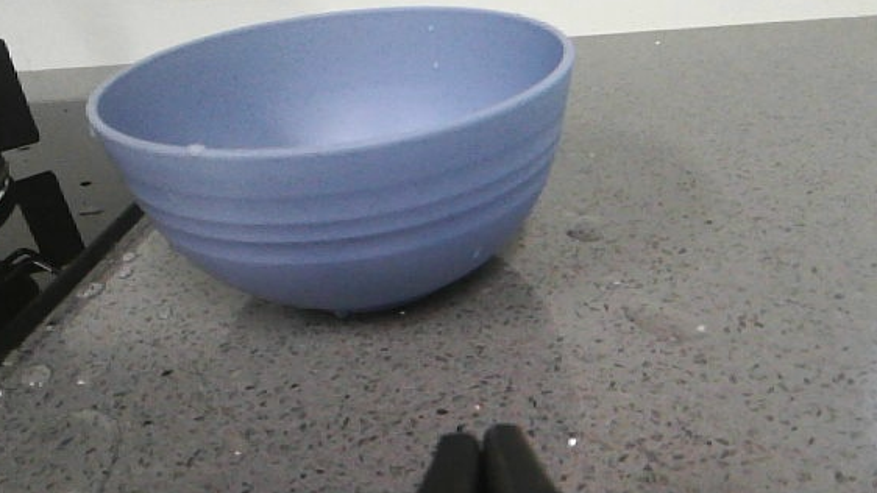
> Quick check: width of the bowl at pixel [336, 155]?
a) 5 inches
b) 31 inches
c) 16 inches
d) 9 inches
a
> From this vantage point, how far off is the bowl at pixel [336, 155]?
a) 28 inches
b) 7 inches
c) 14 inches
d) 4 inches
b
